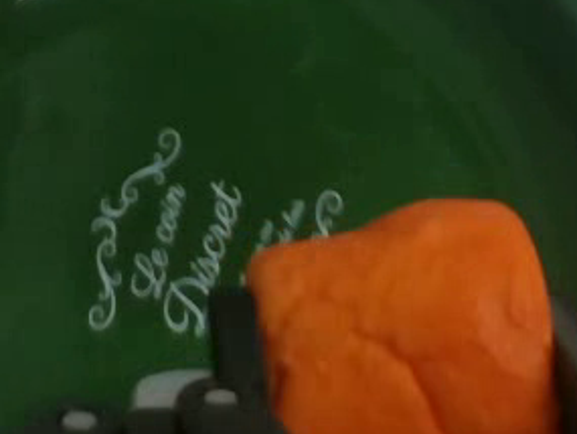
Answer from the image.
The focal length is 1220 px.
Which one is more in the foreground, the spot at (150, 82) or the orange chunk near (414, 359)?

orange chunk near (414, 359)

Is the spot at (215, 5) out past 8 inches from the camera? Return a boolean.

true

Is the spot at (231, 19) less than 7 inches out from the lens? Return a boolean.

false

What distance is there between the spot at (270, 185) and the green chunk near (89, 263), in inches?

no green chunk visible

